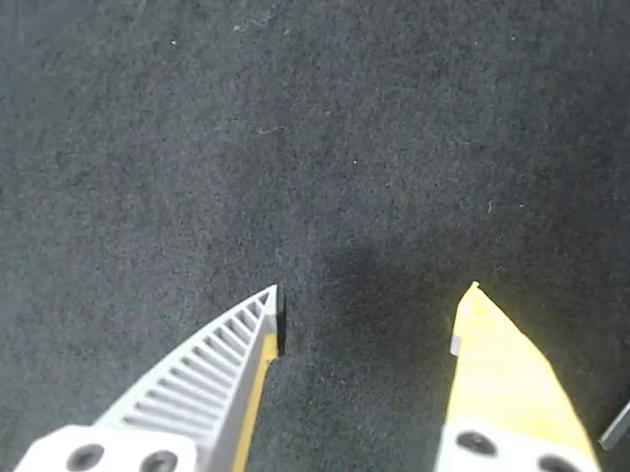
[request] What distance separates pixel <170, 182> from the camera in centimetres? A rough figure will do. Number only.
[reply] 16
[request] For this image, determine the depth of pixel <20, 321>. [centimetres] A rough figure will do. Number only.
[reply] 16
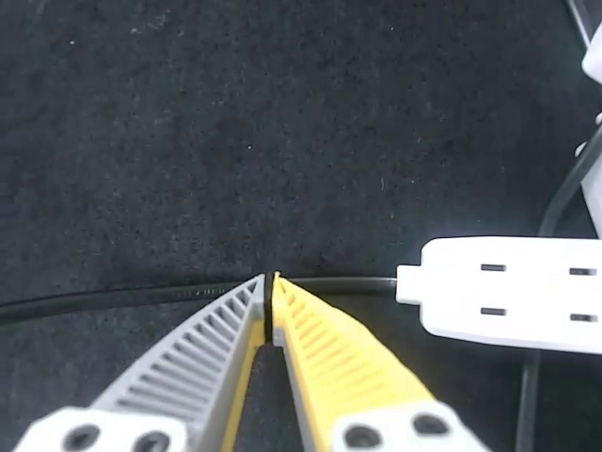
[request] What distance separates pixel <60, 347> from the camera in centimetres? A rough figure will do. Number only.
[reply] 14
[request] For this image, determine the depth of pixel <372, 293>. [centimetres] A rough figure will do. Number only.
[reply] 14
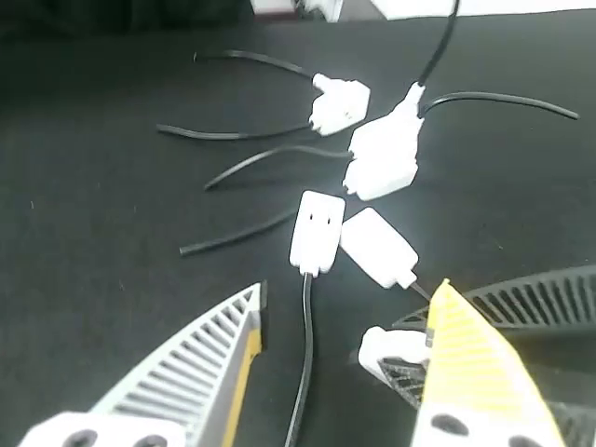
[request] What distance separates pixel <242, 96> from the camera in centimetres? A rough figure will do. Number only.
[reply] 36
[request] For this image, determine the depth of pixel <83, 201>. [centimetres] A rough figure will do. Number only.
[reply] 29
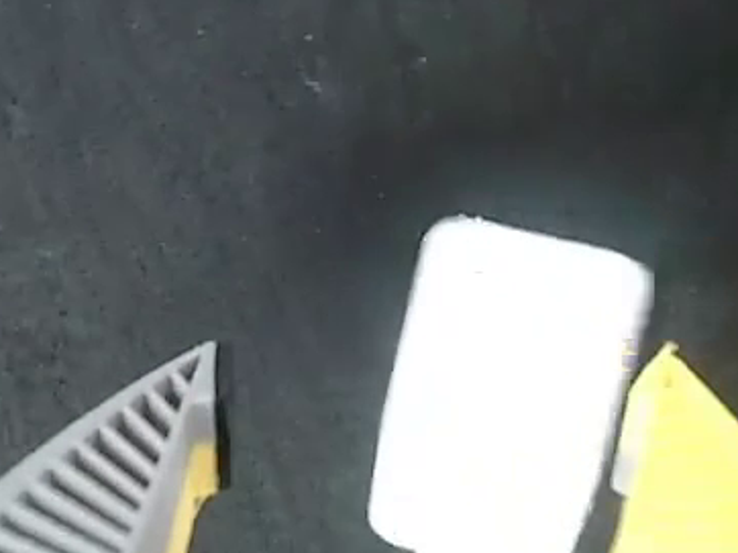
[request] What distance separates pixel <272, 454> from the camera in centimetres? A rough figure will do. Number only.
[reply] 16
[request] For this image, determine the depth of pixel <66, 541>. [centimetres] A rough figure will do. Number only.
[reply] 9
